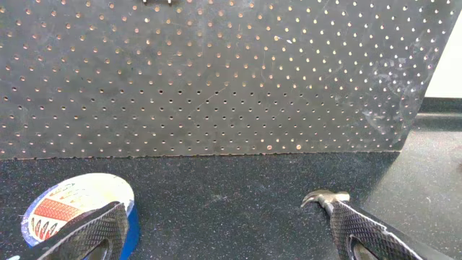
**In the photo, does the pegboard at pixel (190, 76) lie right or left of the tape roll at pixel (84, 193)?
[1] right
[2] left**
1

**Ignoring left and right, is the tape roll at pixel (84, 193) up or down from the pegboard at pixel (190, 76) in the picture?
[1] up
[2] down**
2

